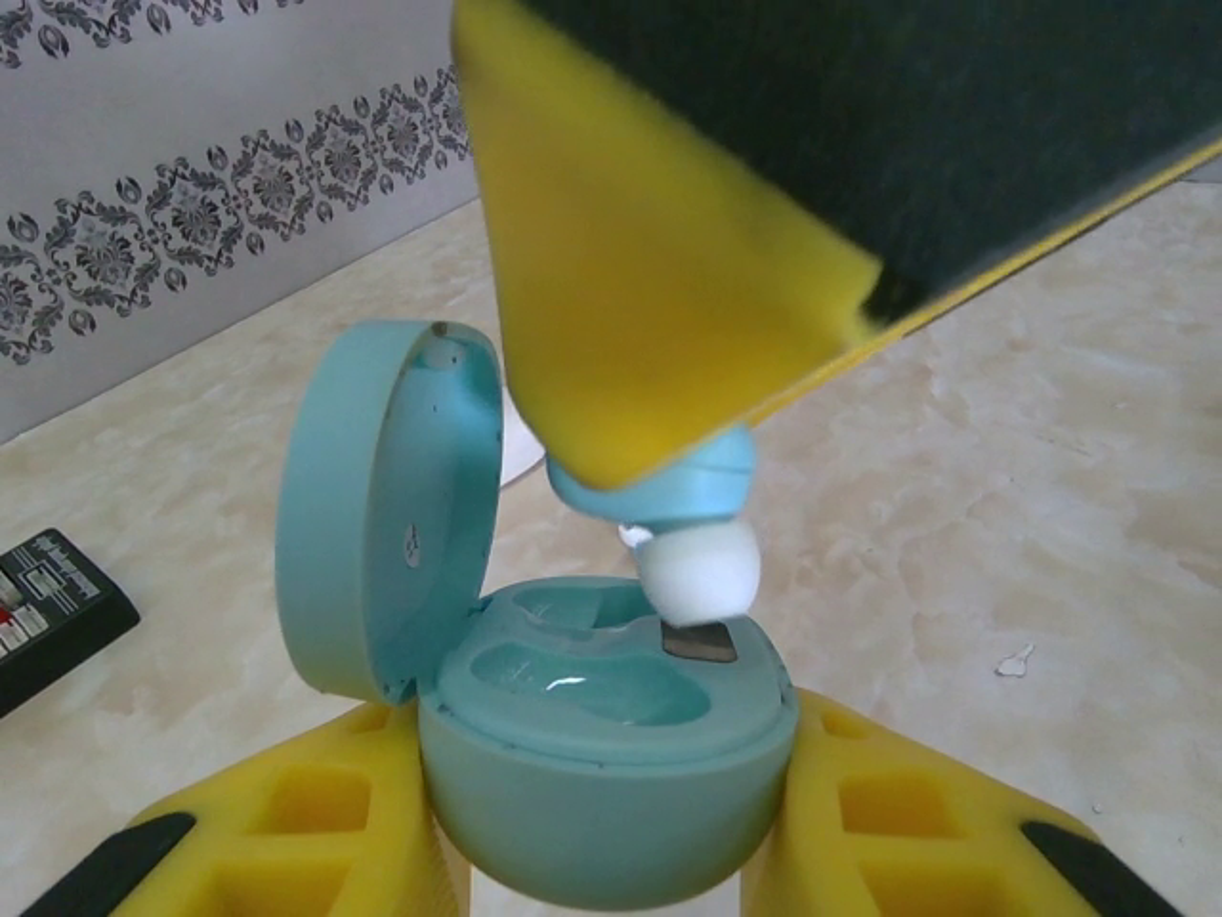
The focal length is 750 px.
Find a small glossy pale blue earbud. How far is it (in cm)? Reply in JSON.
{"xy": [697, 564], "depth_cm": 7.1}
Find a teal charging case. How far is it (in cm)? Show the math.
Position in the image: (604, 749)
Edges: (300, 412), (734, 871)
Size in pixels = √((734 − 300)² + (871 − 412)²) = 632 px
Actual size ≈ 5.6 cm
Distance from the camera = focal length × actual size ÷ size in pixels = 750 × 5.6 ÷ 632 = 6.6 cm
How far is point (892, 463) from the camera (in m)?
0.299
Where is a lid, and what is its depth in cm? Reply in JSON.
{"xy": [430, 486], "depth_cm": 9.0}
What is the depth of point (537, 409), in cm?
6.8
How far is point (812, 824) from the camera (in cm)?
6.1
